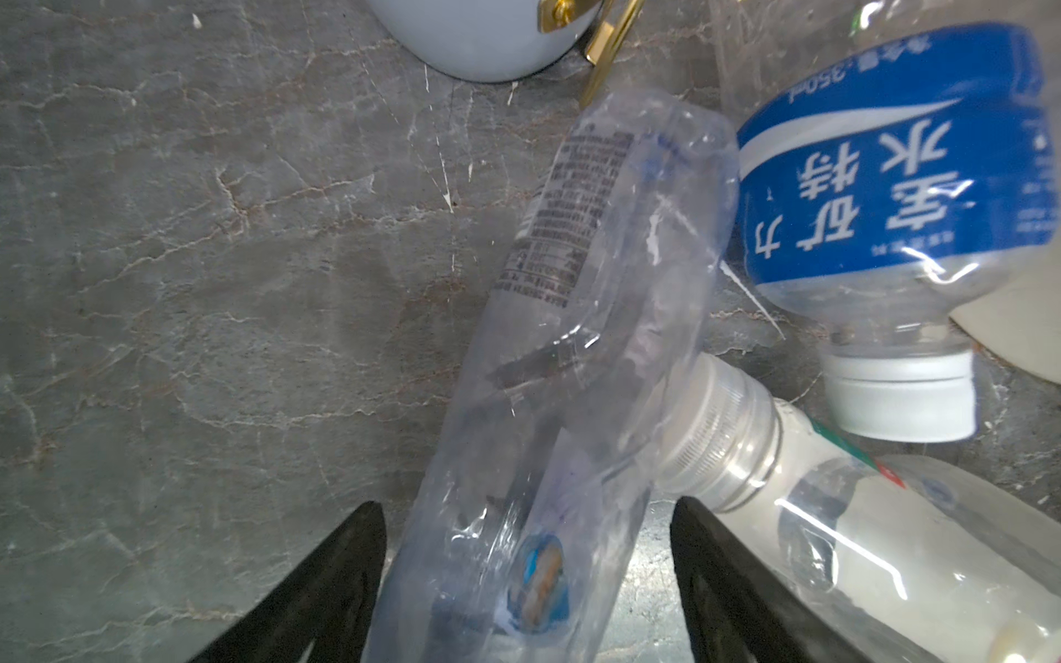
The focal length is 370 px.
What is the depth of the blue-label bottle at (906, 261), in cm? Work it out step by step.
True size ≈ 9.2 cm
Endpoints: (876, 46), (932, 443)
Size in pixels = √((932 - 876)² + (443 - 46)²) = 401 px
Distance from the camera = focal length × true size / size in pixels = 370 × 9.2 / 401 = 8.5 cm
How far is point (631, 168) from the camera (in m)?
0.085
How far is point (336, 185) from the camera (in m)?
0.126
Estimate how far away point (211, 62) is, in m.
0.125
